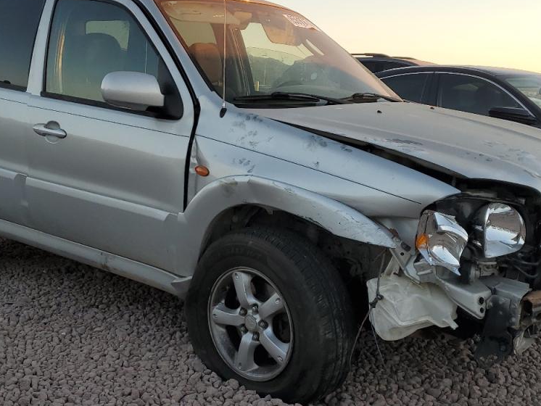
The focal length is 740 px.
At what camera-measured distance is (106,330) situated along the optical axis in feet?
13.8

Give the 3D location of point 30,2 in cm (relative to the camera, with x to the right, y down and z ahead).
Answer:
(-143, -119, 437)

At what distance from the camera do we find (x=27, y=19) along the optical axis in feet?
14.3

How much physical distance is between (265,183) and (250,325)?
0.67 metres

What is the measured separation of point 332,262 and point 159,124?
1.09m

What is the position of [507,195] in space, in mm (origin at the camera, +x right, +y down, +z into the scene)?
(978, -31, 3114)

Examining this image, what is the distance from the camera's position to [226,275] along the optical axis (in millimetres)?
3384

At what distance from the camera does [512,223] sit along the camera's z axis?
3.05 metres

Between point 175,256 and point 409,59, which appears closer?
point 175,256

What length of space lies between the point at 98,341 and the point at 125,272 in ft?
1.44

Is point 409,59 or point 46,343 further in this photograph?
point 409,59

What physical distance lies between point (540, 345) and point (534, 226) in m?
1.41

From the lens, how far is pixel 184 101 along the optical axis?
11.7 feet

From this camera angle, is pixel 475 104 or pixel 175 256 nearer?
pixel 175 256

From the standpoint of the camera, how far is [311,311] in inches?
122

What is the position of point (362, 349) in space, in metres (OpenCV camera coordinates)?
(0.50, 0.80, 4.04)

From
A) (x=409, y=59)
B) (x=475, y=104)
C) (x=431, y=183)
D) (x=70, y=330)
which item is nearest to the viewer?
(x=431, y=183)

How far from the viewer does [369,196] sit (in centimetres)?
302

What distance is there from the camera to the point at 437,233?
9.71ft

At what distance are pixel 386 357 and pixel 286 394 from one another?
2.88ft

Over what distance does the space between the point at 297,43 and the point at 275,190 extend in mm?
1511

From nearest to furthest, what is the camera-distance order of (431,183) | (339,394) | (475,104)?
(431,183), (339,394), (475,104)

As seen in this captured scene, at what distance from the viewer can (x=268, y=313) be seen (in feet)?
10.7
